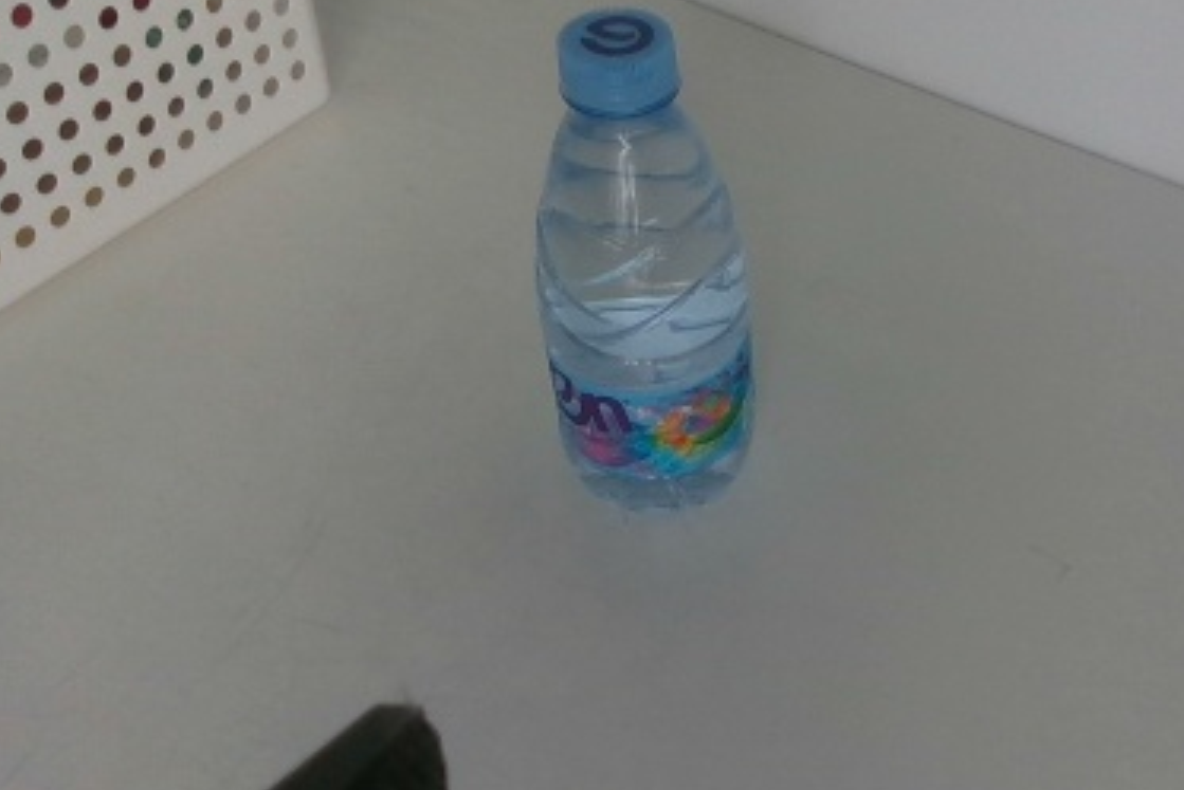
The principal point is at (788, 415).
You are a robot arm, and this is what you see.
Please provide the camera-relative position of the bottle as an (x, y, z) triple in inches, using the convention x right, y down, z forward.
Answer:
[-1.6, -1.9, 15.7]
